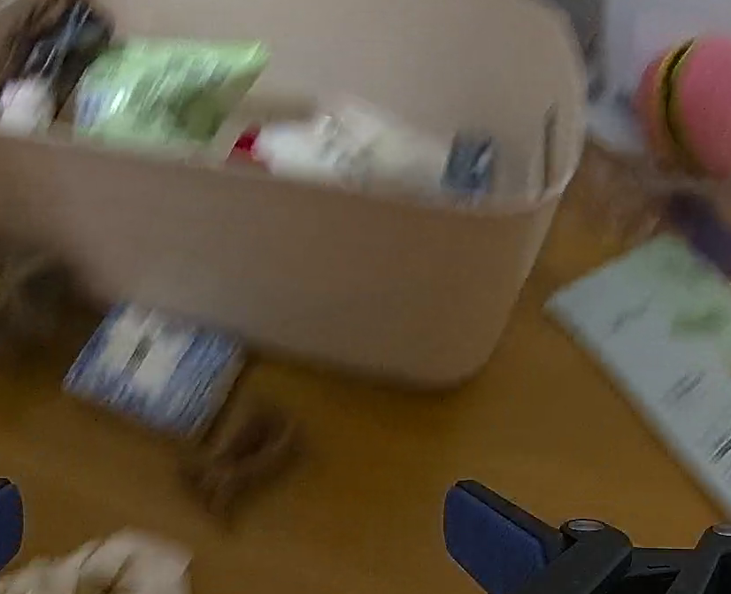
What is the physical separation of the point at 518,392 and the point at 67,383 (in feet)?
0.654

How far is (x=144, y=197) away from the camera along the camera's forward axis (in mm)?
223

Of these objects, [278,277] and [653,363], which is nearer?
[278,277]

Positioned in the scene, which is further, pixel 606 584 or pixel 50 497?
pixel 50 497

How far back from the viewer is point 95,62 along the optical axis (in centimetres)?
32.6

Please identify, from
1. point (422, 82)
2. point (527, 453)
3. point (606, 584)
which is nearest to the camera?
point (606, 584)

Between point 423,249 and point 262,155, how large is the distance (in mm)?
143

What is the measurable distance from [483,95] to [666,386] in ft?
0.614

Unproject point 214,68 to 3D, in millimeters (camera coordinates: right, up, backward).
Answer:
(-76, 121, -328)

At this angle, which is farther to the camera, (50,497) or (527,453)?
(527,453)

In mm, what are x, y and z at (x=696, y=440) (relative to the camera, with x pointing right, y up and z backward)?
(161, -65, -285)

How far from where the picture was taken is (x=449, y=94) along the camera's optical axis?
1.231 feet

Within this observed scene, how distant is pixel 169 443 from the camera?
26.1cm

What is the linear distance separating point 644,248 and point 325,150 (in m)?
0.198

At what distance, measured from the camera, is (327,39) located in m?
0.372

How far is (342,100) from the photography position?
39.7 cm

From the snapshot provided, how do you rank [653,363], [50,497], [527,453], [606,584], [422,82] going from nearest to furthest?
[606,584] < [50,497] < [527,453] < [653,363] < [422,82]

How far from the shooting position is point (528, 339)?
0.320m

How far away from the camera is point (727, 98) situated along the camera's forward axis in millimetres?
335

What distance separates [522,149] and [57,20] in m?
0.256

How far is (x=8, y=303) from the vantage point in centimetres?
24.3

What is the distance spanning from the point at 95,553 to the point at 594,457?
212 millimetres

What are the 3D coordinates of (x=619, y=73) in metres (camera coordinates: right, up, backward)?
(0.207, 0.176, -0.480)
